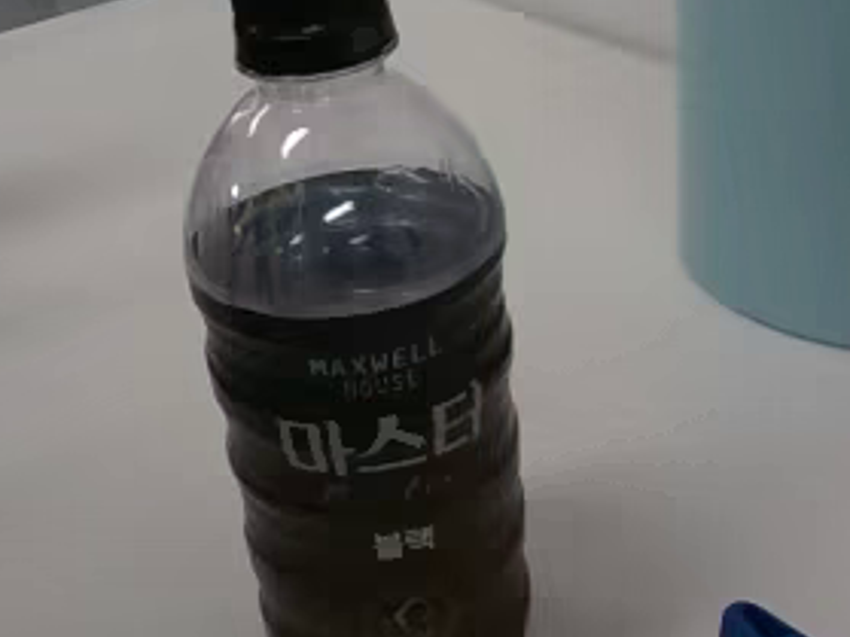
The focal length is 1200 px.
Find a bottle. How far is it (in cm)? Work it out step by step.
Location: (342, 260)
Edges: (207, 331), (505, 311)
Size in pixels = √((505 - 207)² + (331 - 311)²) = 299 px
Physical size ≈ 6.3 cm
Depth = focal length · physical size / size in pixels = 1200 · 6.3 / 299 = 25.3 cm
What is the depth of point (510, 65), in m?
0.67
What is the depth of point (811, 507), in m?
0.33
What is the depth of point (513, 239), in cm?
49.7
